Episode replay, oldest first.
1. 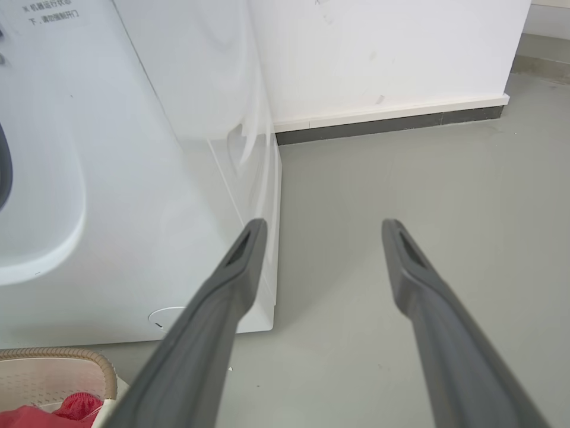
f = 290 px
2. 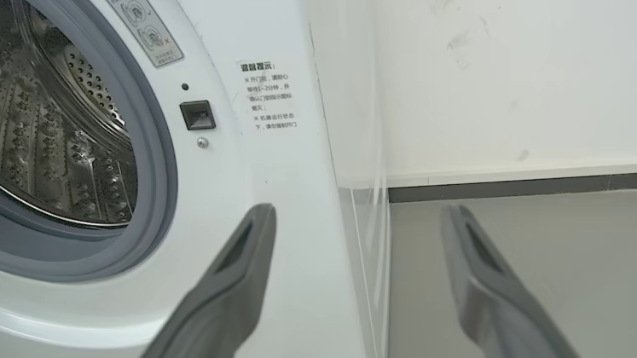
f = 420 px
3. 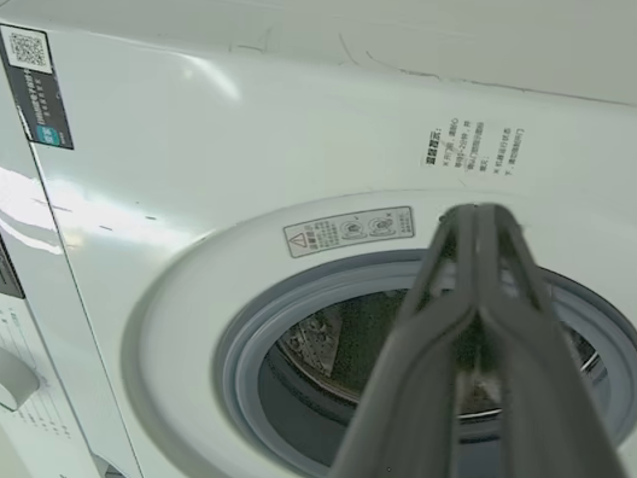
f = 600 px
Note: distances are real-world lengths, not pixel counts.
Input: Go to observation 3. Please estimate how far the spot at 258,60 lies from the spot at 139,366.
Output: 29.4 centimetres
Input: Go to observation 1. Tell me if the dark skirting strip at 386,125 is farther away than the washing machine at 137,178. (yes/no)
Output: yes
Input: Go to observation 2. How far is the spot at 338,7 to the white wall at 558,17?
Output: 58.3 centimetres
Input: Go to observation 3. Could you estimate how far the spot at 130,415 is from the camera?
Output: 53.0 centimetres
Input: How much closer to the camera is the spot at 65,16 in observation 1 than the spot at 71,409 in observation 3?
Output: 36.9 centimetres
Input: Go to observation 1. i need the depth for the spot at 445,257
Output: 54.8 centimetres
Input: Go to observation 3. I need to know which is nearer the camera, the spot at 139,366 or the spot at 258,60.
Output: the spot at 258,60
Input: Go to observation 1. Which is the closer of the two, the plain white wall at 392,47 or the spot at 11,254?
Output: the spot at 11,254
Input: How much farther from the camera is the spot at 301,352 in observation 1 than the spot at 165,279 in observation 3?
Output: 6.4 centimetres
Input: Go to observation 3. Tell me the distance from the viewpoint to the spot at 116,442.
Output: 56.8 centimetres
